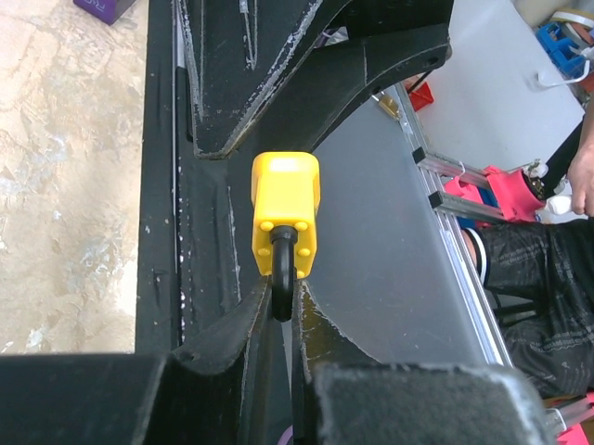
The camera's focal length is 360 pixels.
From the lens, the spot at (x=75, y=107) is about 385 millimeters away.
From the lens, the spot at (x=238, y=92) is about 125 millimeters away.
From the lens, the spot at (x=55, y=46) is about 404 millimeters away.
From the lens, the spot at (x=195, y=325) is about 350 millimeters away.
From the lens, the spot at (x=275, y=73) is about 122 millimeters away.
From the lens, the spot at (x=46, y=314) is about 288 millimeters away.
